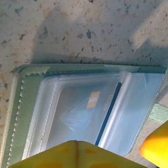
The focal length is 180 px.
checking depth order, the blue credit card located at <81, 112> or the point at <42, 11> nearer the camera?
the point at <42, 11>
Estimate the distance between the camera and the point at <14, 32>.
6.8 centimetres
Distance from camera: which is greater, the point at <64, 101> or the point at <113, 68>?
the point at <113, 68>
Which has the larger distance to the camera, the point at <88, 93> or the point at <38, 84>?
the point at <88, 93>
